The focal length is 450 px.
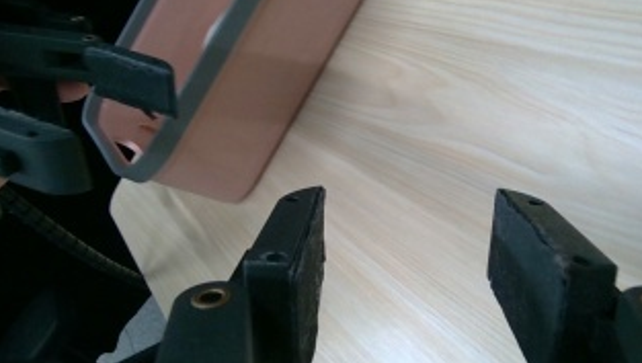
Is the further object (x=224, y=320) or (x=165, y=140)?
(x=165, y=140)

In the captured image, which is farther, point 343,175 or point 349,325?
point 343,175

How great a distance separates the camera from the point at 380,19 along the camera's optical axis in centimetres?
32.6

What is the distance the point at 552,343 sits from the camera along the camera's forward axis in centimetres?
7.0

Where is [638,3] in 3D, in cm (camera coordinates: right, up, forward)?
(14.9, 8.4, 19.5)

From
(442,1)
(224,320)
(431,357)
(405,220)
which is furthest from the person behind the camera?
(442,1)

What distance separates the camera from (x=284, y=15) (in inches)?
12.22

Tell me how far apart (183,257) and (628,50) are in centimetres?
35.5

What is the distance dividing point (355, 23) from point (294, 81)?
0.217 feet

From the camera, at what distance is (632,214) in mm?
168

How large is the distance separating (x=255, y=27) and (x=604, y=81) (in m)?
0.211

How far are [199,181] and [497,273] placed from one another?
0.260 metres

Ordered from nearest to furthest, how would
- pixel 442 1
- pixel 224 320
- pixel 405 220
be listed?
1. pixel 224 320
2. pixel 405 220
3. pixel 442 1

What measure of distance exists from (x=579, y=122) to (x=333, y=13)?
20.1cm

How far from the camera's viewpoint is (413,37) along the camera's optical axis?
0.294 meters

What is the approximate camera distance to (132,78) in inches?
7.99

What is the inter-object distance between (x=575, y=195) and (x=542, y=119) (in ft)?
0.142

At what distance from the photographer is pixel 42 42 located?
0.204m

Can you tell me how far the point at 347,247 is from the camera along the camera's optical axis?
0.270 meters

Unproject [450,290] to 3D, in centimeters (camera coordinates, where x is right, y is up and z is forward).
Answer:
(6.4, -5.4, 21.4)

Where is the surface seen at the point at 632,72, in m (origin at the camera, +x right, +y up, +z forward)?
(0.139, 0.049, 0.187)

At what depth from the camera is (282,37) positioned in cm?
31.6
